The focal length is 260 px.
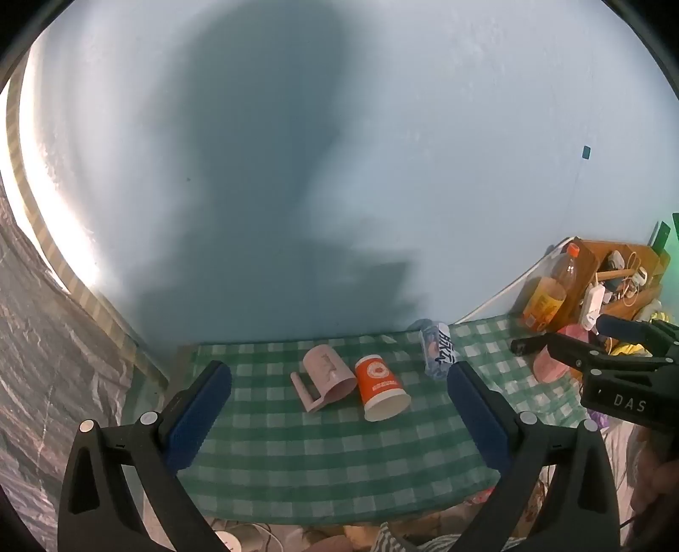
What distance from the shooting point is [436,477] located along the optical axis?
13.30 inches

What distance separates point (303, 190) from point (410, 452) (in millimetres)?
469

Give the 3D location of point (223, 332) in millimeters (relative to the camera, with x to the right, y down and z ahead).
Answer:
(-259, 106, 541)

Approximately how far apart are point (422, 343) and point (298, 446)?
31.9cm

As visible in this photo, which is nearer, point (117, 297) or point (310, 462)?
point (310, 462)

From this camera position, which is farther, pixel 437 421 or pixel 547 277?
pixel 547 277

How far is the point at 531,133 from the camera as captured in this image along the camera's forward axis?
291mm

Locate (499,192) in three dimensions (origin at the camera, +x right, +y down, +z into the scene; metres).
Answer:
(0.281, -0.162, 0.369)

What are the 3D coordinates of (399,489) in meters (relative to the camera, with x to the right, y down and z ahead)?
(0.104, 0.344, 0.329)

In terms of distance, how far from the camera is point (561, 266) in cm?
46.2

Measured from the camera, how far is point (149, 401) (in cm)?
52.3

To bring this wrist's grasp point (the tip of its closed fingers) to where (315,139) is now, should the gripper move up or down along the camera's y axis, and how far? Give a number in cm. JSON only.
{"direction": "up", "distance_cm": 22.8}

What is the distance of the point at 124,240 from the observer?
361mm

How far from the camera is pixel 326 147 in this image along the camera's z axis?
31.5 cm

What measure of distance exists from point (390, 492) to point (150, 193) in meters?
0.626

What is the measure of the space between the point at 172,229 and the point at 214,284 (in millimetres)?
134

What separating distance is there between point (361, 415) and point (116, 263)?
576 millimetres

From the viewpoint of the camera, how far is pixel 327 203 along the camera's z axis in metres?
0.371

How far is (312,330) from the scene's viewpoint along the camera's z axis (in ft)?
1.839

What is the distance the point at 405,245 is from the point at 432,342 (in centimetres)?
20.4

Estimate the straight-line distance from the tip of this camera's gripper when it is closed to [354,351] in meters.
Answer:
0.434

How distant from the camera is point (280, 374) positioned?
0.510m

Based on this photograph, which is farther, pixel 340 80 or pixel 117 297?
pixel 117 297

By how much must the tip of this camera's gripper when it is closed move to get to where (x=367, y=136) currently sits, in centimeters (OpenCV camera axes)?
(4.1, -23.5, 17.7)

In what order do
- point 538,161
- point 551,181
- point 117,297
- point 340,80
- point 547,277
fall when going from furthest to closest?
1. point 547,277
2. point 117,297
3. point 551,181
4. point 538,161
5. point 340,80

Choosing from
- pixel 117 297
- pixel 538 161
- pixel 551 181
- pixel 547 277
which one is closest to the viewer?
pixel 538 161

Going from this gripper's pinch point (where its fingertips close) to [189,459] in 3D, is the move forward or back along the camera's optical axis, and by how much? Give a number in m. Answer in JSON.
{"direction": "back", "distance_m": 0.066}
